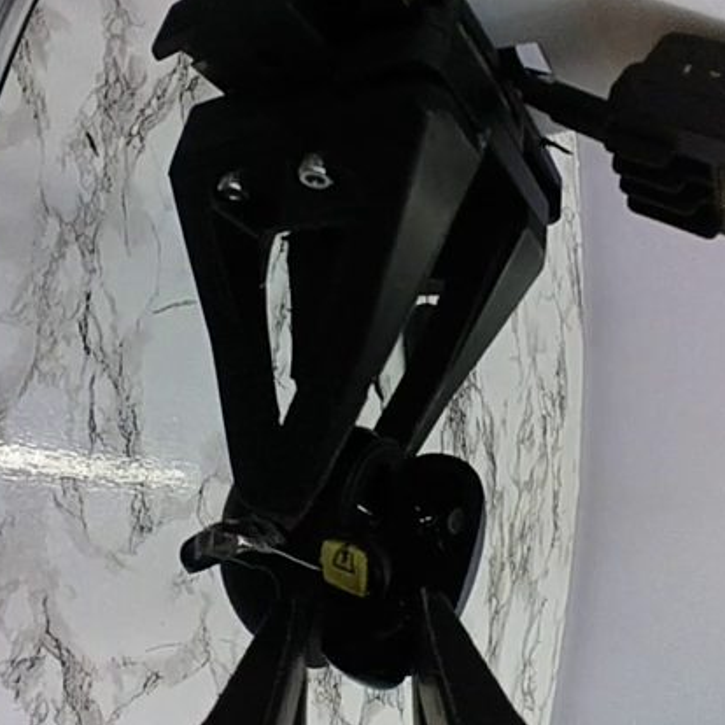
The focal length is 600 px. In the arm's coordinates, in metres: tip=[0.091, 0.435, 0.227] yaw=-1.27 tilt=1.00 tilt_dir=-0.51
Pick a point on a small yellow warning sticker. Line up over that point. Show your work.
Small yellow warning sticker: at (344, 561)
Where the gripper would land: (361, 620)
Error right in the image ≈ -0.001 m
Error up in the image ≈ 0.010 m
Image right, in the arm's axes = (cos(yaw), sin(yaw)) = (cos(-1.27), sin(-1.27)) = (0.296, -0.955)
Image up, in the arm's axes = (-sin(yaw), cos(yaw)) = (0.955, 0.296)
Move = error right · image right + error up · image up = -0.001 · (0.296, -0.955) + 0.010 · (0.955, 0.296) = (0.009, 0.004) m
Goal = tip + move = (0.091, 0.435) + (0.009, 0.004) = (0.100, 0.439) m
Distance to move = √(0.009² + 0.004²) = 0.010 m
Lined up to begin with (within 0.02 m)? 0.010 < 0.02, so yes
